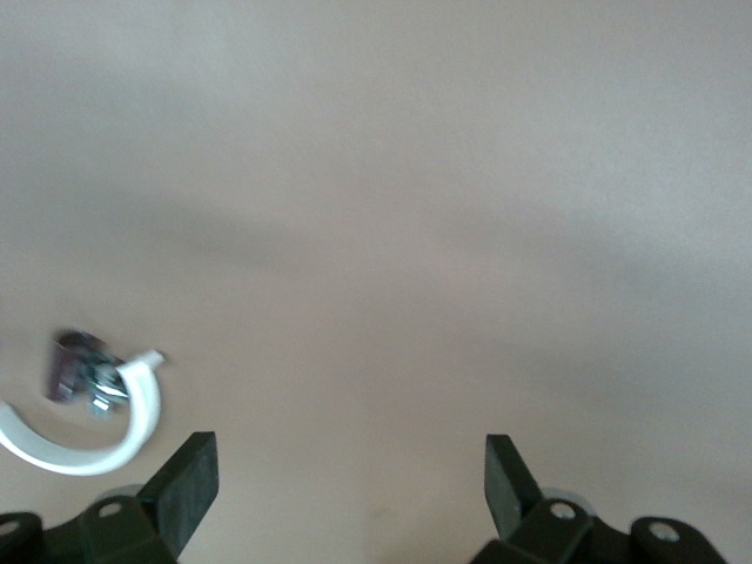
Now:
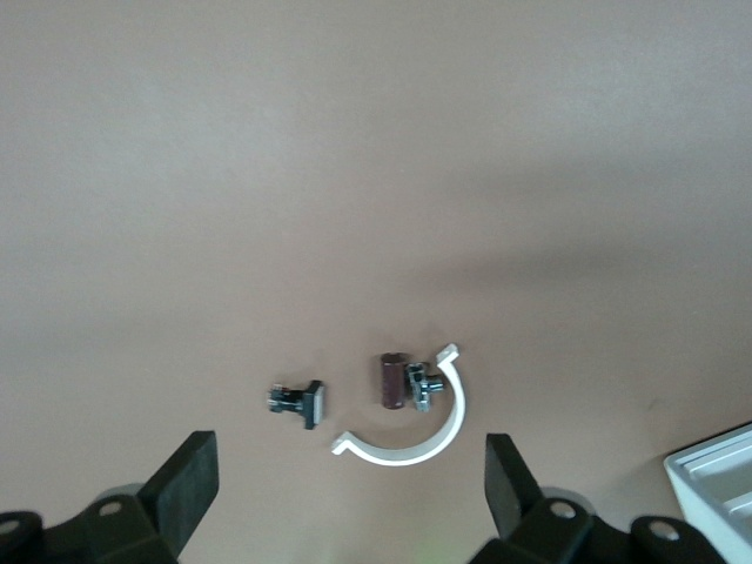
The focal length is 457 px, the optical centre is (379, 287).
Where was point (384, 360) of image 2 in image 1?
[62, 340]
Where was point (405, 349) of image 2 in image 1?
[101, 335]
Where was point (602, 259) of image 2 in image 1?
[369, 327]
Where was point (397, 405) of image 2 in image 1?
[63, 398]
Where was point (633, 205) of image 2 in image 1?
[427, 279]
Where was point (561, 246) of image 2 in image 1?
[324, 291]
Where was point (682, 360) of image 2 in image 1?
[427, 479]
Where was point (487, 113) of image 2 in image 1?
[280, 85]
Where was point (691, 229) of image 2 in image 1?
[485, 337]
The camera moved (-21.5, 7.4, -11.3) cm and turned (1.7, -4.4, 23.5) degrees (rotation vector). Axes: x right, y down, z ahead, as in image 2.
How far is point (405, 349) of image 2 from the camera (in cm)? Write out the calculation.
In image 1: (101, 335)
Lens distortion: small
Without the rotation = (101, 335) rotated by (-1.7, 4.4, -23.5) degrees = (187, 443)
Disparity in x = 187 - 405 = -218 px
Pixels from centre = 187 - 379 = -192 px
Depth = (focal length * move right - pixels from centre * move ahead) / disparity = (457 * (-21.5) - (-192) * (-11.3)) / (-218) = (-9825.5 - 2169.6) / (-218) = -11995.1 / (-218) = 55.0 cm
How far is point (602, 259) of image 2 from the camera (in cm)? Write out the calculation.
In image 1: (369, 327)
Lens distortion: small
Without the rotation = (369, 327) rotated by (-1.7, 4.4, -23.5) degrees = (423, 334)
Disparity in x = 423 - 602 = -179 px
Pixels from centre = 423 - 379 = 44 px
Depth = (focal length * move right - pixels from centre * move ahead) / disparity = (457 * (-21.5) - 44 * (-11.3)) / (-179) = (-9825.5 - (-497.2)) / (-179) = -9328.3 / (-179) = 52.1 cm
